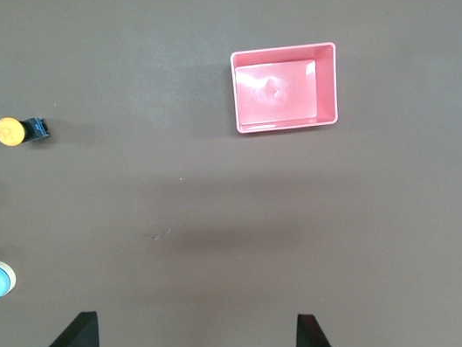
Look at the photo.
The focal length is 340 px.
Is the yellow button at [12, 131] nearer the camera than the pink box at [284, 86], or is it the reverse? The yellow button.
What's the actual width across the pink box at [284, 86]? 15.3 centimetres.
